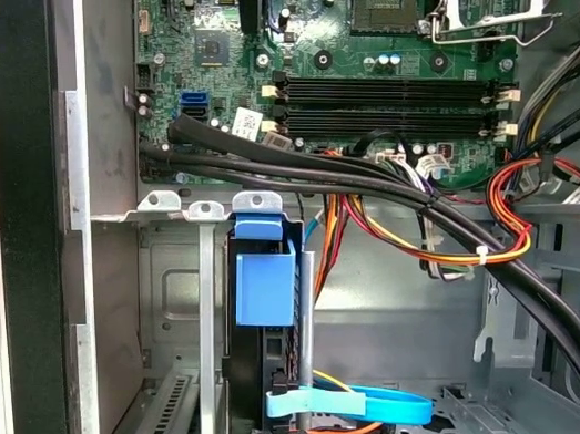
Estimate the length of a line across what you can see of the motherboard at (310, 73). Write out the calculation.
True size ≈ 23.3 cm
Edges: (138, 49), (504, 101)
Apparent size = √((504 - 138)² + (101 - 49)²) = 370 px
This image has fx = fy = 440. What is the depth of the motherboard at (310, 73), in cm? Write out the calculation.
Depth = focal length × true size / apparent size = 440 × 23.3 / 370 = 27.7 cm
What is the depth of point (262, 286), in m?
0.158
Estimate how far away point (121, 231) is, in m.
0.270
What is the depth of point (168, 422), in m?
0.238
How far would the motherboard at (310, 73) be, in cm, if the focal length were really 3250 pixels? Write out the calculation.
Depth = focal length × true size / apparent size = 3250 × 23.3 / 370 = 204.7 cm
